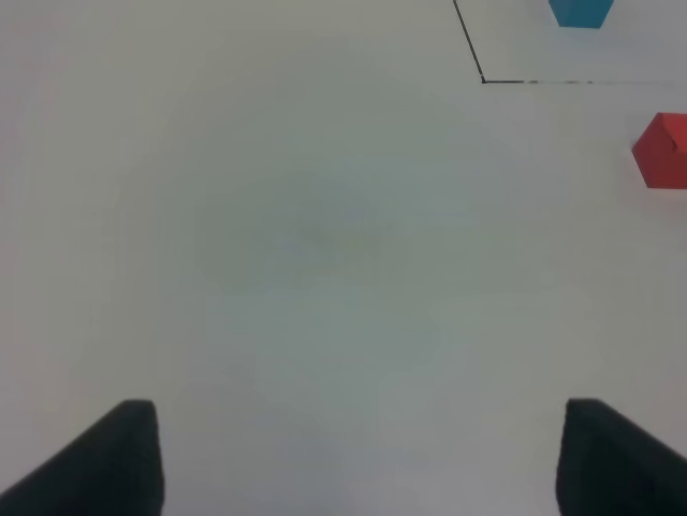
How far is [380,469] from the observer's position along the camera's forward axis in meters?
0.349

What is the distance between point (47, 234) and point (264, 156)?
153mm

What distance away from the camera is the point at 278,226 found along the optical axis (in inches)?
17.24

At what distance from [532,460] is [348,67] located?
1.100 feet

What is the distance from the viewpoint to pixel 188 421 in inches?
13.95

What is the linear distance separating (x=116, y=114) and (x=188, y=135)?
0.057 m

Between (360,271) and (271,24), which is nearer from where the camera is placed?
(360,271)

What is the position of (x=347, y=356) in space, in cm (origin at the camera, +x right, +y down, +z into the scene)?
(0.3, 6.0, 38.7)

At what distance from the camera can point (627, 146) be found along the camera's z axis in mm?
511

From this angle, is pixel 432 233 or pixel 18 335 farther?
pixel 432 233

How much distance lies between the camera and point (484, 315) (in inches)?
16.19

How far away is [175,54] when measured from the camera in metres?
0.528

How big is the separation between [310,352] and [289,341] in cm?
1.5

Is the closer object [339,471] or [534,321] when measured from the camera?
[339,471]

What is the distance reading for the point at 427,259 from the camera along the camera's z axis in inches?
17.02

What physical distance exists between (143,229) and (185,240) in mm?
29

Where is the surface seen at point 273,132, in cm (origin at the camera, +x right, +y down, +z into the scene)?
(-5.1, -9.1, 48.7)

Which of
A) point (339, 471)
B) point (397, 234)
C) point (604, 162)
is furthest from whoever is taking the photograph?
point (604, 162)

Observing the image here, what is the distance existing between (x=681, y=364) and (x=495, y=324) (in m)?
0.114

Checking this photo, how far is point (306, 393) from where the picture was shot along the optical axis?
1.215ft

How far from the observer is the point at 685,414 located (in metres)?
0.384

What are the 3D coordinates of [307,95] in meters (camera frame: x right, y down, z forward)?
(-0.027, -0.125, 0.514)

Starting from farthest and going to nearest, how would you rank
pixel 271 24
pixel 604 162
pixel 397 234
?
pixel 271 24 → pixel 604 162 → pixel 397 234
